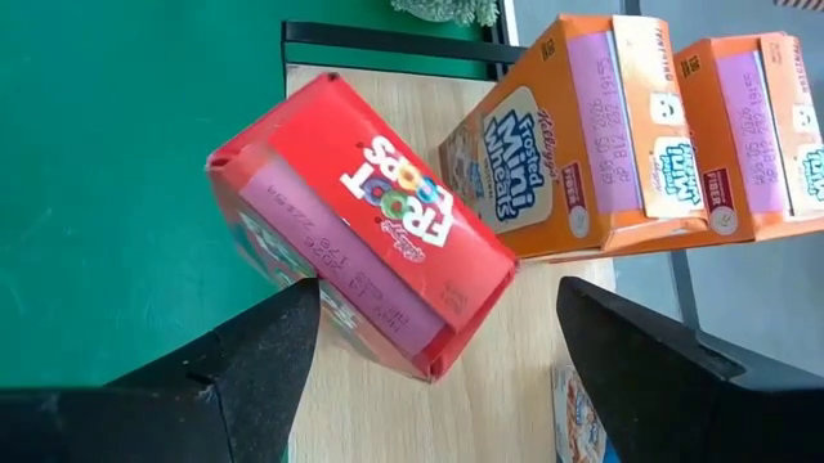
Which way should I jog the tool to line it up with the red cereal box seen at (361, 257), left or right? left
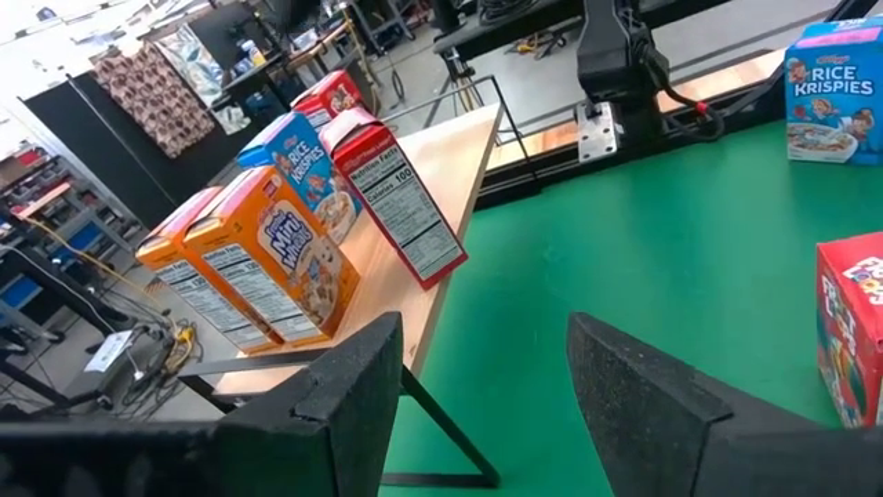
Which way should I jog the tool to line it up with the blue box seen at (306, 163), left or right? left
